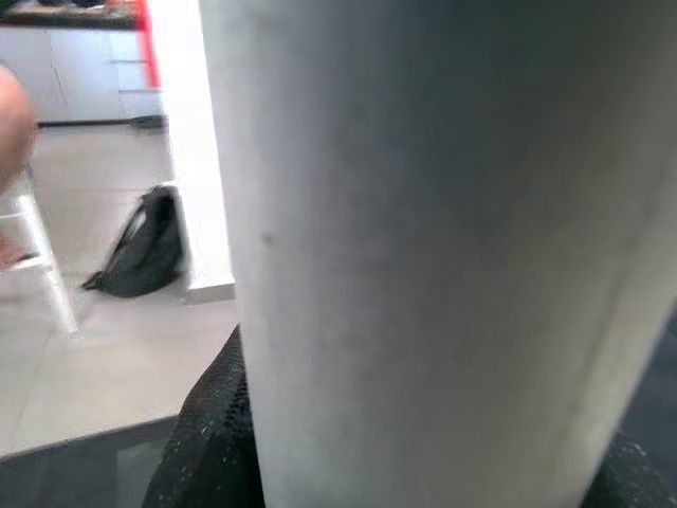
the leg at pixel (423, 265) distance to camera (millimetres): 48
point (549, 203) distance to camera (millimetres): 44
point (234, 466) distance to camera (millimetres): 63
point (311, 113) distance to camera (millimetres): 44
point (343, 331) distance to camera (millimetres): 53
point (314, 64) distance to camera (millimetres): 42
